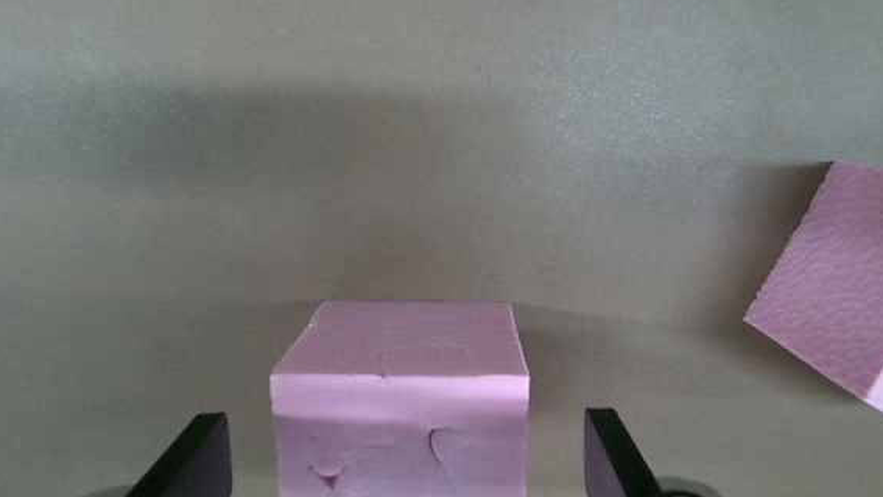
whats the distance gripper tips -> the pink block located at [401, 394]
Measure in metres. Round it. Approx. 0.02 m.
